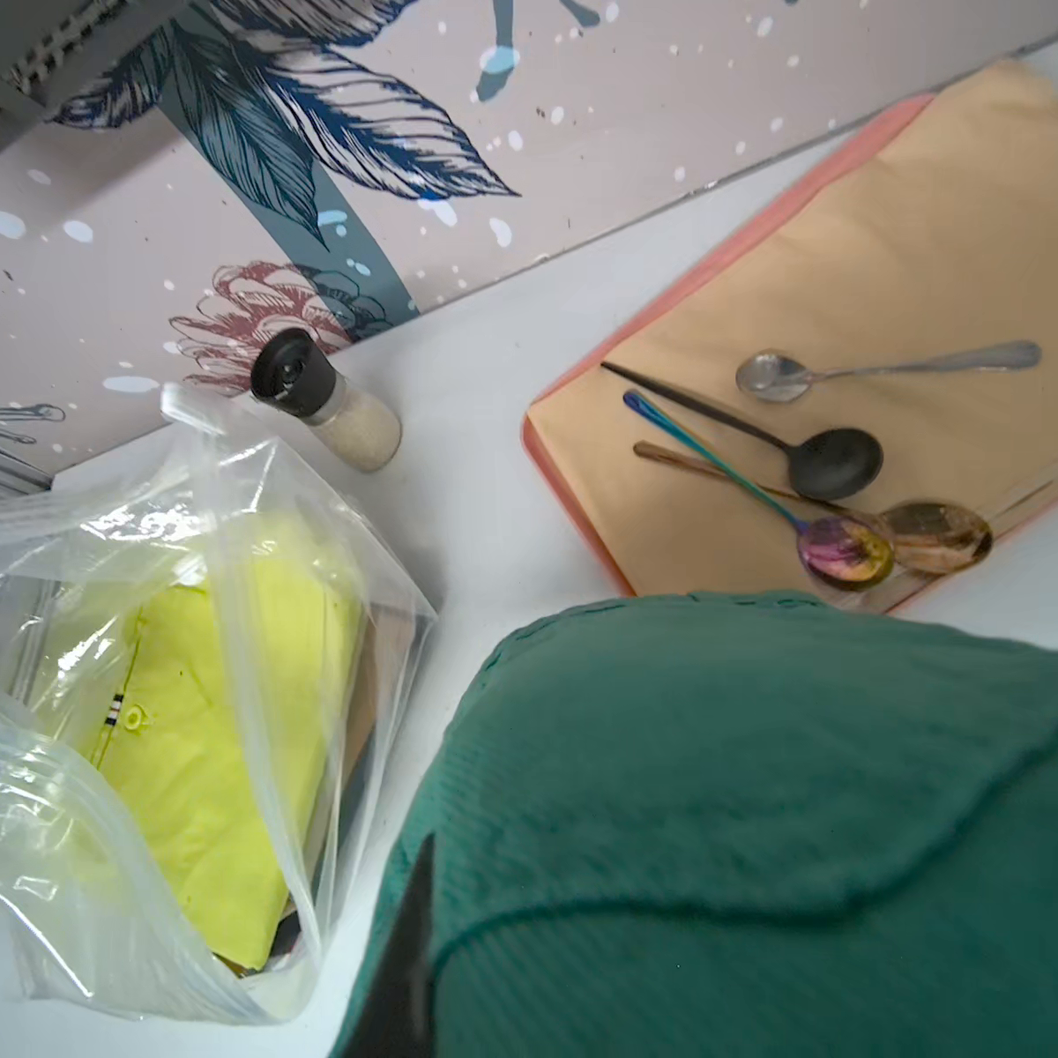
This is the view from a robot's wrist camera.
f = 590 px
Looking at the picture, what's the actual width of the black cap at x=294, y=371? Round it.
7 centimeters.
